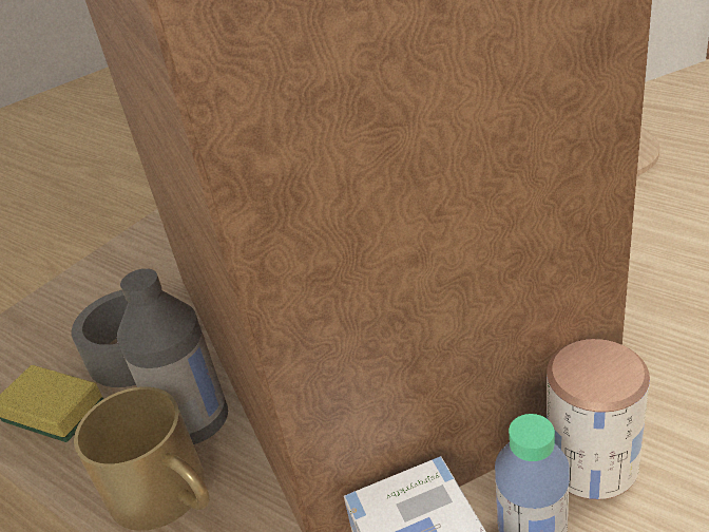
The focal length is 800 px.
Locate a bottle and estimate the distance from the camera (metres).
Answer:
(532, 479), 0.530 metres

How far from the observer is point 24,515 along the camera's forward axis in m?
1.873

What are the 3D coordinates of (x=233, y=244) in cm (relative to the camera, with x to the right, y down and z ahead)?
(-6.6, -1.2, 44.1)

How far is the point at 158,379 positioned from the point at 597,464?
0.361m

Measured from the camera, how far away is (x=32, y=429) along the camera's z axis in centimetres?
76.8

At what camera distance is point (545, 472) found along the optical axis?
0.530m

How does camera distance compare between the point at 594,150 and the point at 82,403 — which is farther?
the point at 82,403

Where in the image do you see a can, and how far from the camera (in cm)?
(598, 414), 55.8 cm

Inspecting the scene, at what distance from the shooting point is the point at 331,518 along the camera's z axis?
23.67 inches

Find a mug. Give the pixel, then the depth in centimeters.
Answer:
(149, 476), 62.9 centimeters

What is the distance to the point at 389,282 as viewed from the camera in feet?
1.649

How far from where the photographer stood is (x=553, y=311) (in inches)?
23.04

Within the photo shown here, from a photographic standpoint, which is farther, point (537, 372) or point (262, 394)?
point (537, 372)

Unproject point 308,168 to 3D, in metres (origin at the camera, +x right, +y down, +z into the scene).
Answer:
(-0.025, -0.053, 0.435)

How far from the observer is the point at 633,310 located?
2.573 ft

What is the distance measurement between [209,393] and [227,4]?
1.377 ft

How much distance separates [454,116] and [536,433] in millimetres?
219

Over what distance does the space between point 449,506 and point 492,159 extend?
0.806 feet

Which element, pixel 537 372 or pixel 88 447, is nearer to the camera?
pixel 537 372

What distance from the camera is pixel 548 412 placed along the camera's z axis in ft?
1.985
